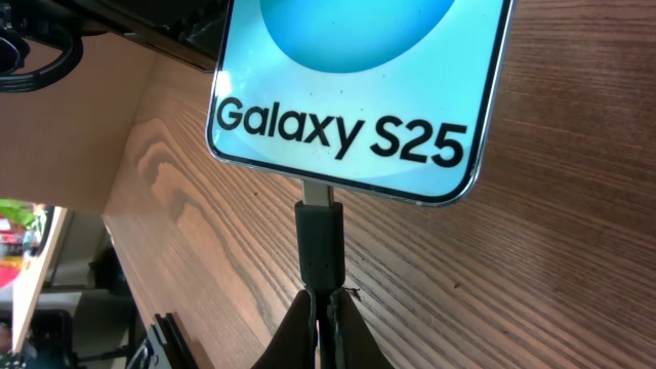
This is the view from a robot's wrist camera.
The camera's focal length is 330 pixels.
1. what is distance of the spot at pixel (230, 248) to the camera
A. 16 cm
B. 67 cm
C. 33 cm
C.
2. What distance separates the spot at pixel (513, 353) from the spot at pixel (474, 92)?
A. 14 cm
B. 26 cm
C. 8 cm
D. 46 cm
A.
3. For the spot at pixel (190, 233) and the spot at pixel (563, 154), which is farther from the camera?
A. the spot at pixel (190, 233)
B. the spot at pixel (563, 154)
A.
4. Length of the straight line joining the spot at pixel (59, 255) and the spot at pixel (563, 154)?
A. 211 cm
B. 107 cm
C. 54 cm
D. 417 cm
A.
